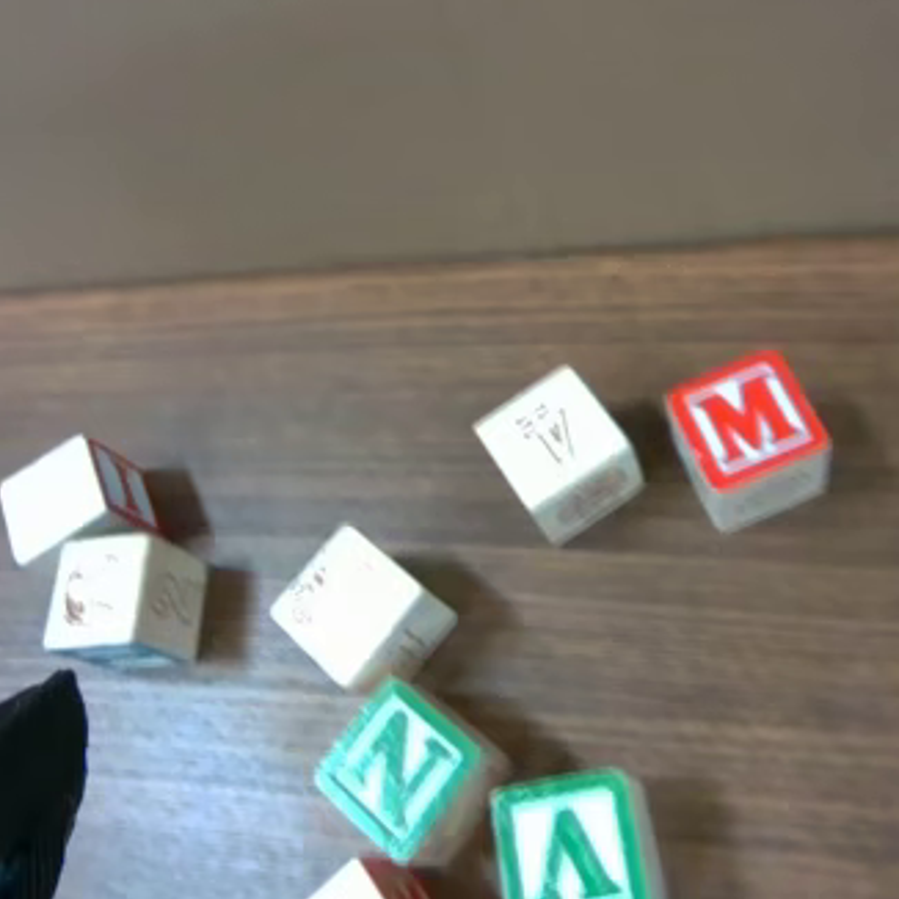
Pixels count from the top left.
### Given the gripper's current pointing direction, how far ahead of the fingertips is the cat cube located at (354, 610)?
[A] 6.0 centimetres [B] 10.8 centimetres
B

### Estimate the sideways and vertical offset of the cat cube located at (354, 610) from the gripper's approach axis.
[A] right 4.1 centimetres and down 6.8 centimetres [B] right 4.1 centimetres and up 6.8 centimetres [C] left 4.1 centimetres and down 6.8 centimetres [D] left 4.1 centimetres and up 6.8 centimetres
C

